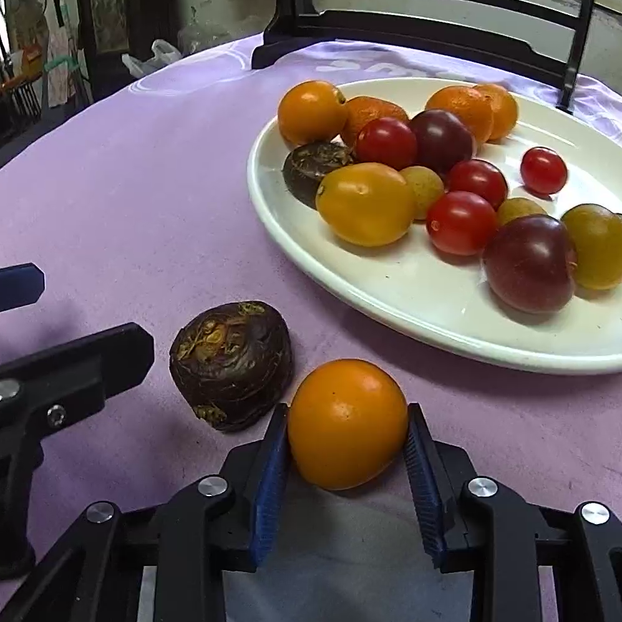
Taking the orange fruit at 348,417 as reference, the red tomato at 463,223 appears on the right side in the photo.
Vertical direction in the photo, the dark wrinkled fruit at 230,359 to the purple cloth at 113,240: up.
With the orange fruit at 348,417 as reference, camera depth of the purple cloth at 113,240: farther.
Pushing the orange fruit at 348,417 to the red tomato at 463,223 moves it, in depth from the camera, farther
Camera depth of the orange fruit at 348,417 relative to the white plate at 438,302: closer.
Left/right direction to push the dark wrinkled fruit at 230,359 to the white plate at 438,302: right.
